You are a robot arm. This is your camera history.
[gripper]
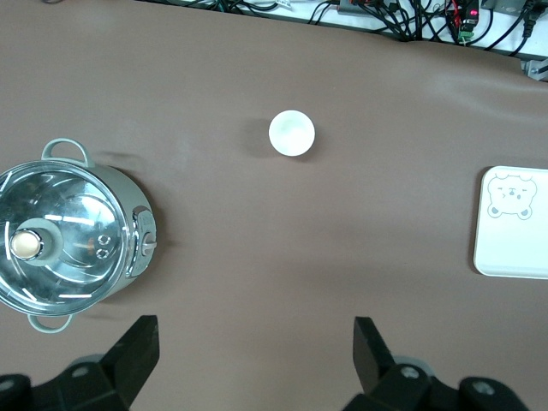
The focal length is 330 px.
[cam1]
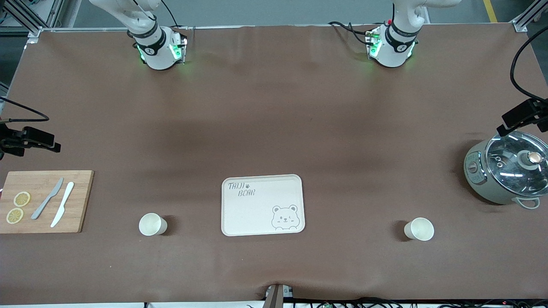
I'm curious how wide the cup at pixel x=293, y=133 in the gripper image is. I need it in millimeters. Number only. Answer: 79
